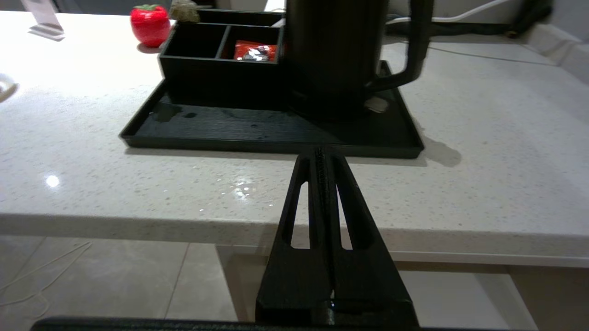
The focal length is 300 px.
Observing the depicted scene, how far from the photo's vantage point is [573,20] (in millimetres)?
537

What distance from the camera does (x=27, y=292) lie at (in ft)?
3.444

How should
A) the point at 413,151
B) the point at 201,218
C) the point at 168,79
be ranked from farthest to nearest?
the point at 168,79, the point at 413,151, the point at 201,218

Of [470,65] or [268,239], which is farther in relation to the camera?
[470,65]

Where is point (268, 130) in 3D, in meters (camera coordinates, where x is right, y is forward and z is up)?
(-0.036, 0.379, 0.046)

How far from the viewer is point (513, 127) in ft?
1.317

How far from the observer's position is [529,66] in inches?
20.87

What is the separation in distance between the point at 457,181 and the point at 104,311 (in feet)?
3.974

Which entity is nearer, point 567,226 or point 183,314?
point 567,226

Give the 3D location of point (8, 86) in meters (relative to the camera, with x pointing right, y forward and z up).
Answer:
(-0.429, 0.438, 0.119)

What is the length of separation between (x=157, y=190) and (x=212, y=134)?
0.102m

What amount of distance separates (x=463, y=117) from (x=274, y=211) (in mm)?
307

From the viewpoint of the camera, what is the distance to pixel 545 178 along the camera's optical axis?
332 mm

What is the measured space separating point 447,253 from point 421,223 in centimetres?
4.6

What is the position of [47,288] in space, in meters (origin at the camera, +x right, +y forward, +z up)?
(-0.905, 1.063, -0.443)

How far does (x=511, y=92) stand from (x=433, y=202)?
305 mm

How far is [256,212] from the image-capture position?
0.936 ft

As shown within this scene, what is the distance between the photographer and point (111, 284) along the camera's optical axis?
1.094 meters

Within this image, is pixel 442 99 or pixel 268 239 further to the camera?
pixel 442 99

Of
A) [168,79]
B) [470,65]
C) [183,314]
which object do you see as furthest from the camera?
[183,314]

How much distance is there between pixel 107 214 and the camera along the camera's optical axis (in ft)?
0.926

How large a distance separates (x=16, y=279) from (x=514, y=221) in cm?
151.0

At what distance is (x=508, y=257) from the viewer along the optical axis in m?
0.295
